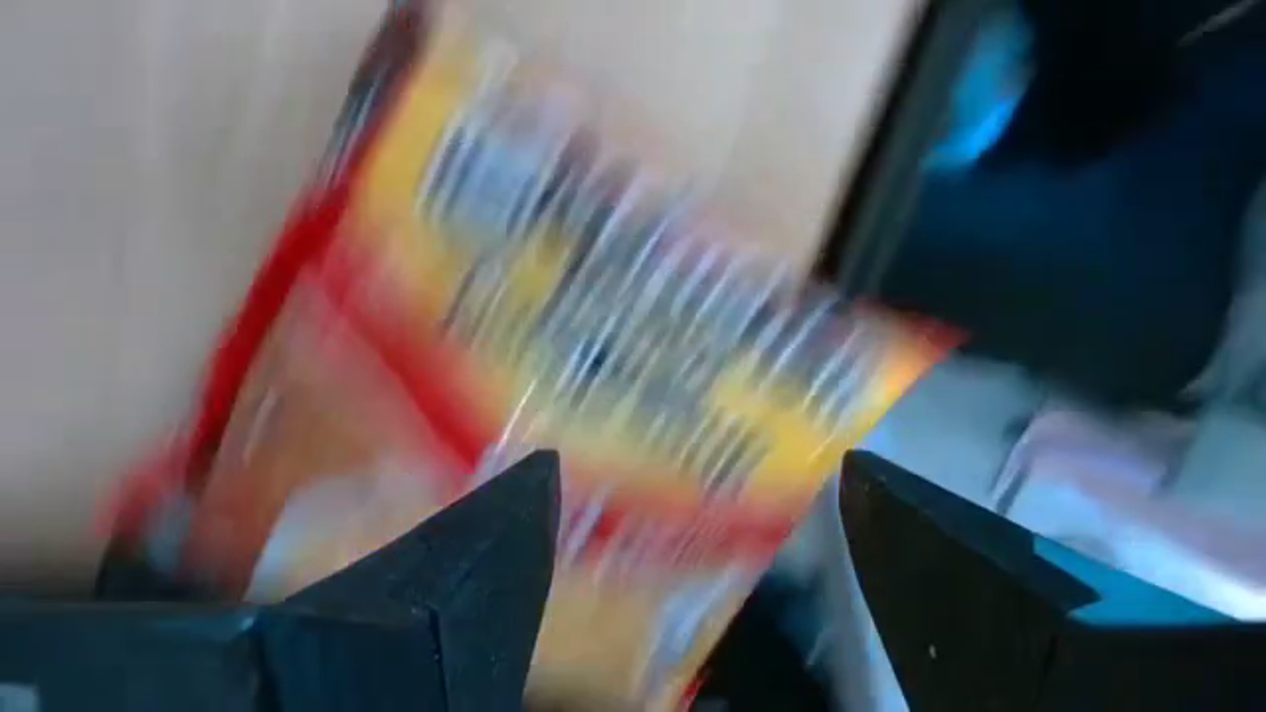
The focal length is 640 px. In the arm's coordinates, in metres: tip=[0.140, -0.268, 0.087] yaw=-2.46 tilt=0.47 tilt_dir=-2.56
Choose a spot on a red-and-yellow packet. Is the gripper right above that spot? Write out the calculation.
Red-and-yellow packet: at (574, 376)
Where the gripper would land: (574, 361)
Gap right in the picture ≈ 0.000 m
Gap up in the picture ≈ -0.004 m
Picture right, in the arm's axes = (cos(yaw), sin(yaw)) = (cos(-2.46), sin(-2.46)) = (-0.777, -0.630)
Picture up, in the arm's axes = (-sin(yaw), cos(yaw)) = (0.630, -0.777)
Move = gap right · picture right + gap up · picture up = 0.000 · (-0.777, -0.630) + (-0.004) · (0.630, -0.777) = (-0.003, 0.003) m
Target = tip + move = (0.140, -0.268) + (-0.003, 0.003) = (0.137, -0.265) m
Length of the move = √((-0.003)² + 0.003²) = 0.004 m
Lined up (within 0.02 m)? 0.004 < 0.02, so yes
